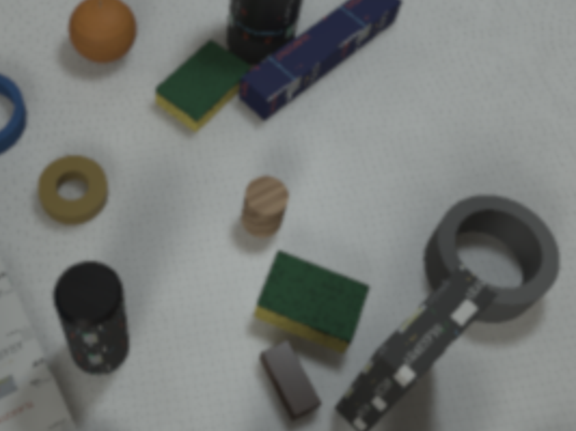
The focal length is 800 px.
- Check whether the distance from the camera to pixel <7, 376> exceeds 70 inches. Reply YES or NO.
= NO.
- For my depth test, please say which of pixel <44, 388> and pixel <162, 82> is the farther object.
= pixel <162, 82>
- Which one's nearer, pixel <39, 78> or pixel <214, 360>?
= pixel <214, 360>
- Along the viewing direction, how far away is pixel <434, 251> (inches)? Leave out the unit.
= 29.7
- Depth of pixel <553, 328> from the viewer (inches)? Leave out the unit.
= 30.6
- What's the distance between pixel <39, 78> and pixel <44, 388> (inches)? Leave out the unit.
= 13.3
